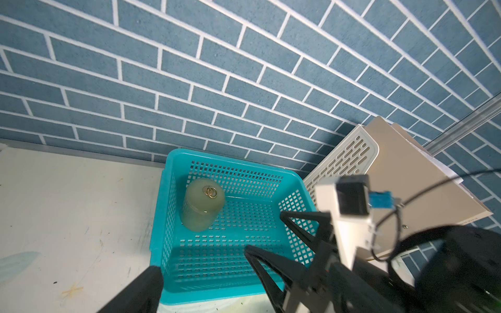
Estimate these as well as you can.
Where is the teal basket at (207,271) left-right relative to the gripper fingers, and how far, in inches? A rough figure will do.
3 left
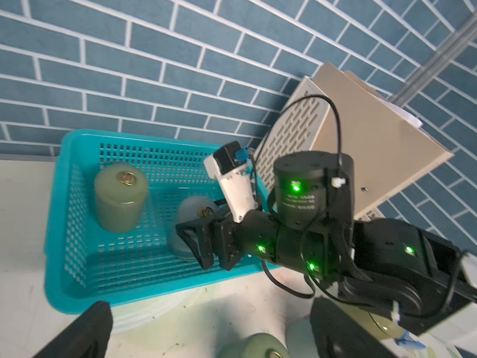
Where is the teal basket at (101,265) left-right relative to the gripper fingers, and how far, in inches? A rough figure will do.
7 left
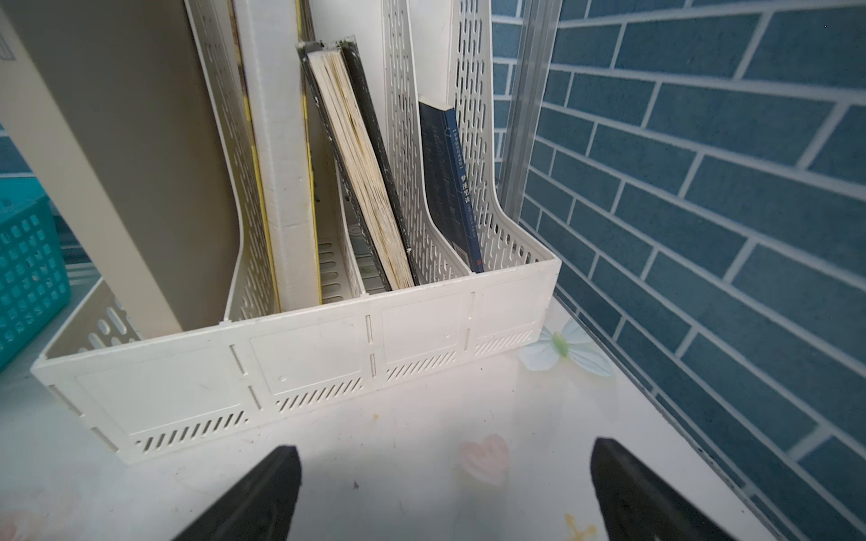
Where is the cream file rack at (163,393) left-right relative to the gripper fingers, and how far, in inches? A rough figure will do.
7 left
